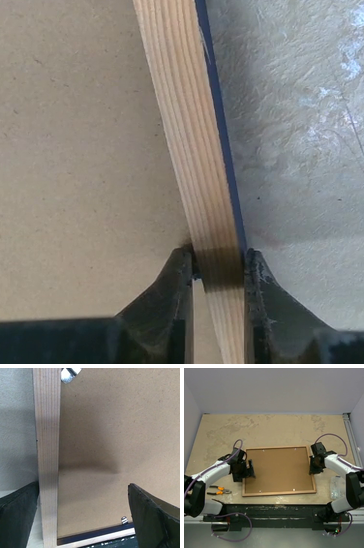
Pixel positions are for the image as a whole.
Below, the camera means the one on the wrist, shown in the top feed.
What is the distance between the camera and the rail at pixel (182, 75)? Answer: 10.8 cm or so.
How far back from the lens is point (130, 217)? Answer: About 15.9 cm from the camera.
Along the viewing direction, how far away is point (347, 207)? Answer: 14.3 cm or so.
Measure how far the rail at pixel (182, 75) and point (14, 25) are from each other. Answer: Estimated: 5.8 cm.
